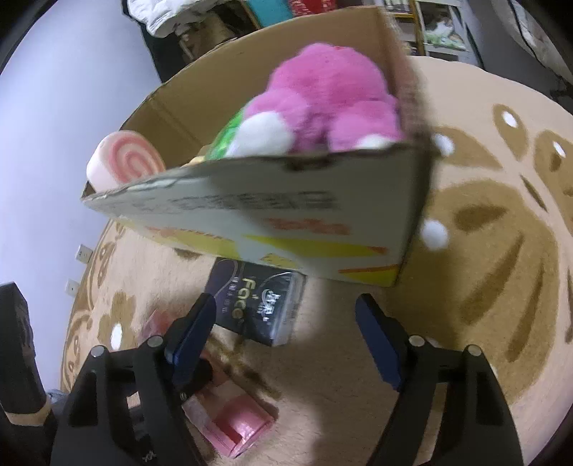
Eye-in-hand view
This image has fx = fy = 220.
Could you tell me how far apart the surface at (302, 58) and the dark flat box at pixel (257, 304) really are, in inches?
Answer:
5.0 in.
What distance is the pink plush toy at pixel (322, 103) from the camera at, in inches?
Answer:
2.7 in.
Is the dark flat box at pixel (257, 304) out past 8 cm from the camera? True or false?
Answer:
True.
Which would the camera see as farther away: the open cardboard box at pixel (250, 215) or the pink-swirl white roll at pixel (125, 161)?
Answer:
The pink-swirl white roll.
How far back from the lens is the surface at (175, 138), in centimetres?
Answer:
22.6 cm.
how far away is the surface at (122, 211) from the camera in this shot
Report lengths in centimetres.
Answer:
10.3 cm.
